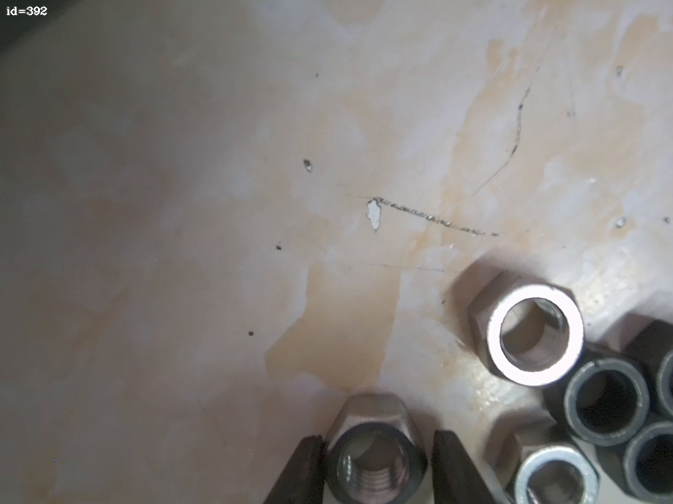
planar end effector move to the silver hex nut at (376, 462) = Right 1 mm, down 4 mm.
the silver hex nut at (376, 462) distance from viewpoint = 98 mm.
